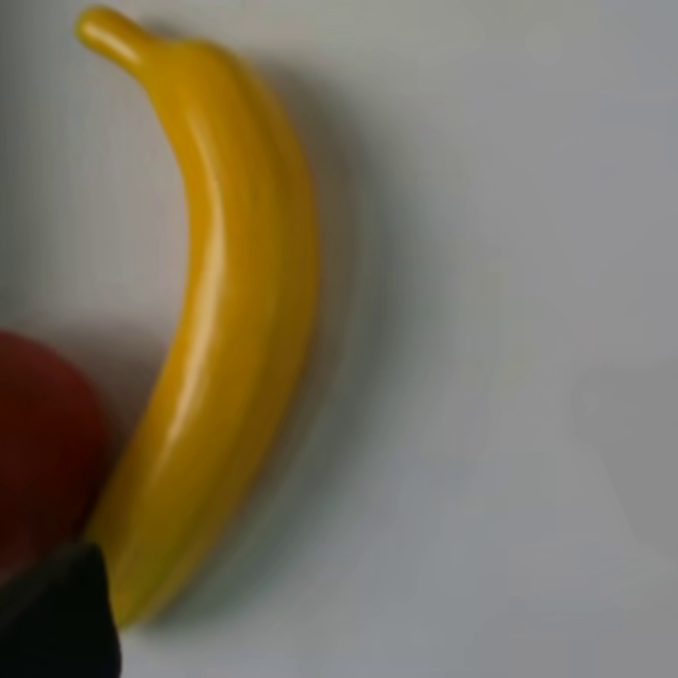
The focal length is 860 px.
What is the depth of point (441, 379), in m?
0.279
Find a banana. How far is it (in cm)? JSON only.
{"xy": [189, 462], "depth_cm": 25.0}
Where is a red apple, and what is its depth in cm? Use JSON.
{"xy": [37, 420], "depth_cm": 24.4}
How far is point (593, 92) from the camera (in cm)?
26.9
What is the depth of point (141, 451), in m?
0.254
